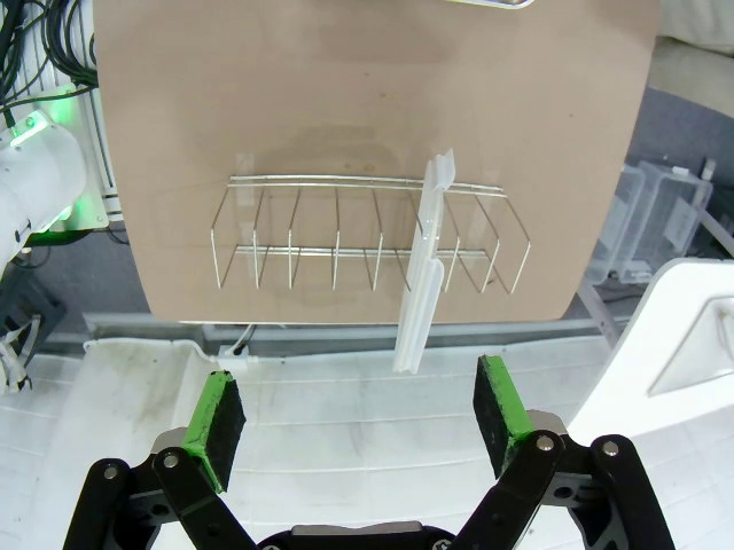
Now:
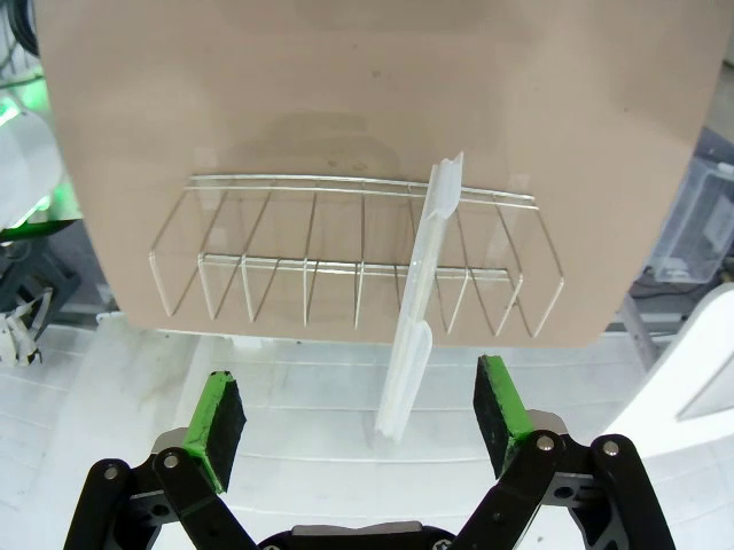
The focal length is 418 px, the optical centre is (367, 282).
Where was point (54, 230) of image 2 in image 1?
[69, 241]
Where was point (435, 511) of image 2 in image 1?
[428, 512]
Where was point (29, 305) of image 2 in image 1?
[17, 332]
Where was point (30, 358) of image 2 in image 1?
[20, 384]
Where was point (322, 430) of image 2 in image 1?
[312, 443]
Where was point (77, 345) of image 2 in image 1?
[64, 373]
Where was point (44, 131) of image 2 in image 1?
[72, 144]
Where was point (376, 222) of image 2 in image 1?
[381, 213]
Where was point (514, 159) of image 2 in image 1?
[487, 159]
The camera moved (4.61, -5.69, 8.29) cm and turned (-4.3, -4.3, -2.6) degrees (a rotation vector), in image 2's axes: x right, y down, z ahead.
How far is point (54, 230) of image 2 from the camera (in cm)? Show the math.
Match in image 1: (69, 241)
Lens distortion: too large to triangulate
Estimated depth ≈ 52.0 cm
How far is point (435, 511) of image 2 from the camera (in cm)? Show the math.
Match in image 1: (428, 512)
Lens distortion: too large to triangulate
Estimated depth ≈ 123.2 cm
